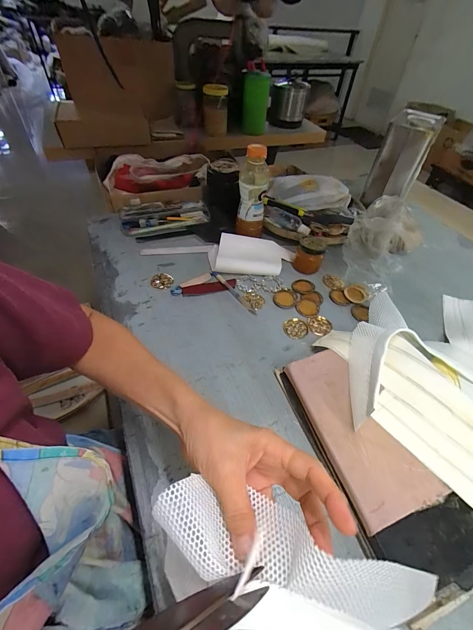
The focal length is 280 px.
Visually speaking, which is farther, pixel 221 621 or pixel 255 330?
pixel 255 330

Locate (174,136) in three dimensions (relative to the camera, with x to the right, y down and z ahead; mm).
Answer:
(-224, -650, 1045)

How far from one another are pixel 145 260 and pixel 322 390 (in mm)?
464

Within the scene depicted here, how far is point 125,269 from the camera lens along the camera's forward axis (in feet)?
2.019

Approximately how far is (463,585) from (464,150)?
1.901m

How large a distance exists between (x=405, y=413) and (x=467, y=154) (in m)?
1.752

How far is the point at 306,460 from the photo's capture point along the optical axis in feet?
0.758

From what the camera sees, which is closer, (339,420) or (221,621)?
(221,621)

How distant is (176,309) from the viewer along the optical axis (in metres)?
0.551

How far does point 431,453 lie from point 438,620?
0.162 m

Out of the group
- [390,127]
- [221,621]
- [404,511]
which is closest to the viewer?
[221,621]

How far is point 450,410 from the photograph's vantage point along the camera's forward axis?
15.19 inches

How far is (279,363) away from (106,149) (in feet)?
3.496

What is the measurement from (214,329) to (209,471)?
0.307 metres

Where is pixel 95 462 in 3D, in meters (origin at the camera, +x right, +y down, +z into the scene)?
(-0.132, 0.138, 0.267)

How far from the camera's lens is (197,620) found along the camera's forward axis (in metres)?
0.190

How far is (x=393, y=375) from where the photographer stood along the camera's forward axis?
1.357 ft

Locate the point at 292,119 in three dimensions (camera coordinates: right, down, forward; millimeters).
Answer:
(216, -748, 1093)

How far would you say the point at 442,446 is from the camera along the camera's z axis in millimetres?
361

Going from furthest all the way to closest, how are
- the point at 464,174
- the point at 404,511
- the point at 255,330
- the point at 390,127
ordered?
the point at 464,174
the point at 390,127
the point at 255,330
the point at 404,511

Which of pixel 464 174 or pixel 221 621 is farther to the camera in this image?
pixel 464 174

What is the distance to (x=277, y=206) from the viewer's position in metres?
0.716

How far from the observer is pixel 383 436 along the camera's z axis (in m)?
0.371
